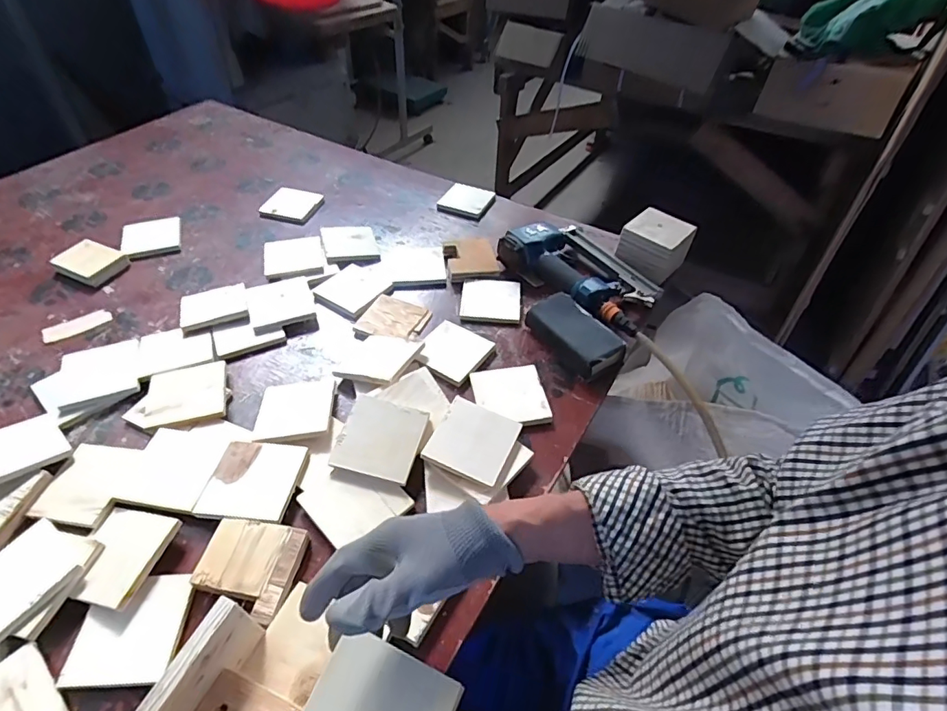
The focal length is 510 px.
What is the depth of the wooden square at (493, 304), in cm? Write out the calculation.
Edge pixels: (459, 302), (521, 302)
True span ≈ 9.6 cm
Span in the image = 521 - 459 = 62 px
Distance = focal length × true span / span in the image = 510 × 9.6 / 62 = 79.0 cm
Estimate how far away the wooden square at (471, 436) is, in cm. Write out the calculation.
Edge pixels: (435, 428), (507, 460)
True span ≈ 9.1 cm
Span in the image = √((507 - 435)² + (460 - 428)²) = 79 px
Distance = focal length × true span / span in the image = 510 × 9.1 / 79 = 58.7 cm
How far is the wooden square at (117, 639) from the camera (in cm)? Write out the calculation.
Edge pixels: (58, 687), (190, 576)
True span ≈ 15.9 cm
Span in the image = √((190 - 58)² + (687 - 576)²) = 172 px
Distance = focal length × true span / span in the image = 510 × 15.9 / 172 = 47.1 cm
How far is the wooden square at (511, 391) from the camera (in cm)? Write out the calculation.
Edge pixels: (473, 395), (546, 395)
True span ≈ 9.5 cm
Span in the image = 546 - 473 = 73 px
Distance = focal length × true span / span in the image = 510 × 9.5 / 73 = 66.4 cm
